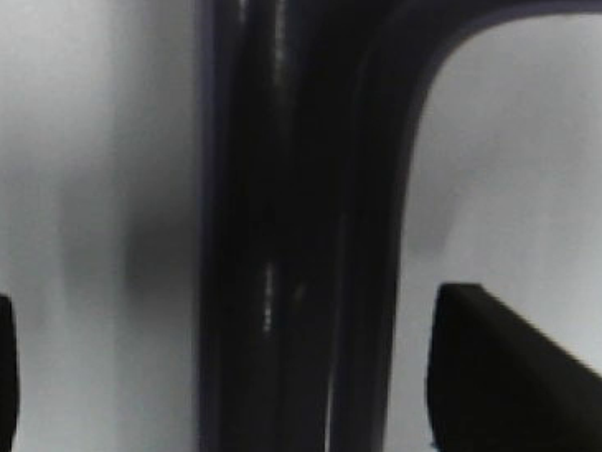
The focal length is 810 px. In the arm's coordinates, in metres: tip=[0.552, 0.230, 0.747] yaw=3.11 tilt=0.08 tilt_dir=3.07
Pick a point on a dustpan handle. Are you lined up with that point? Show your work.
Dustpan handle: pixel (272, 188)
Spot straight below the gripper: (210, 286)
Gap right in the image ≈ 0.010 m
Gap up in the image ≈ 0.017 m
Image right, in the arm's axes = (cos(yaw), sin(yaw)) = (cos(3.11), sin(3.11)) = (-1.000, 0.032)
Image up, in the arm's axes = (-sin(yaw), cos(yaw)) = (-0.032, -1.000)
Move = gap right * image right + gap up * image up = 0.010 * (-1.000, 0.032) + 0.017 * (-0.032, -1.000) = (-0.011, -0.017) m
Goal = tip + move = (0.552, 0.230) + (-0.011, -0.017) = (0.541, 0.213) m
Distance to move = sqrt((-0.011)^2 + (-0.017)^2) = 0.02025 m
Lined up (within 0.02 m)? 0.02025 >= 0.02, so no
